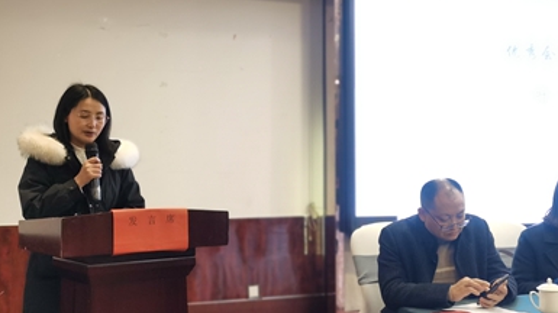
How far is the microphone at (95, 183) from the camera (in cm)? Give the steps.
Opposite edges: (91, 143), (94, 212)
True size across the view ≈ 30.0 cm
Size in the image = √((94 − 91)² + (212 − 143)²) = 69 px
Focal length ≈ 720 px
Depth = focal length × true size / size in the image = 720 × 30.0 / 69 = 313.0 cm
